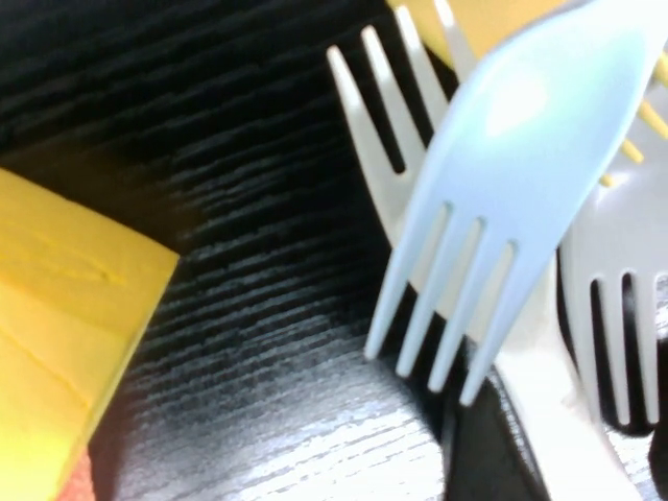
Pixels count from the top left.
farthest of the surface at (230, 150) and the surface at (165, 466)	surface at (165, 466)
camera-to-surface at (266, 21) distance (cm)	8.9
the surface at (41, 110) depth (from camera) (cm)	9.2
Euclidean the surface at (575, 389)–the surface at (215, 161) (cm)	7.2
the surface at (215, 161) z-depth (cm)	9.6
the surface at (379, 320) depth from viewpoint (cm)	10.6
